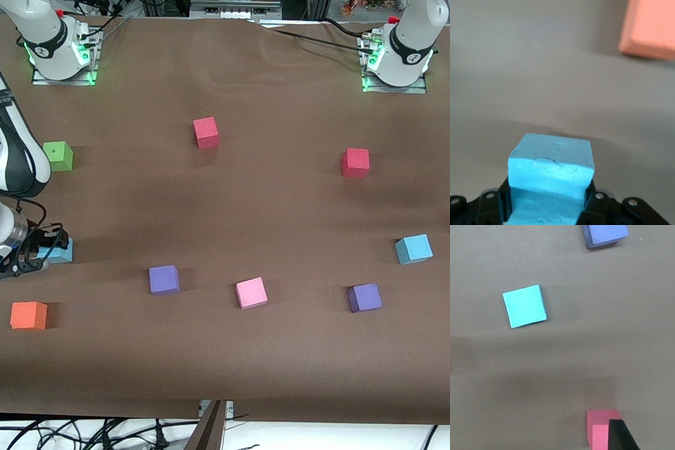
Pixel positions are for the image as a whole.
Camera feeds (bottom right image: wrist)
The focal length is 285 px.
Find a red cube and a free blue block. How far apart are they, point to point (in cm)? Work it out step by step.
Red cube: at (602, 431), depth ≈ 50.0 cm
Free blue block: at (526, 305), depth ≈ 46.6 cm
Gap across the image ≈ 25.6 cm
Depth gap = 50.0 - 46.6 = 3.4 cm
Straight-line distance = sqrt(gap across the image^2 + depth gap^2) = sqrt(25.6^2 + 3.4^2) = 25.8 cm
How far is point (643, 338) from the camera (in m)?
0.54
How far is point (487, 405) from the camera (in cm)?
55.3
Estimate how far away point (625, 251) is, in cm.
51.7
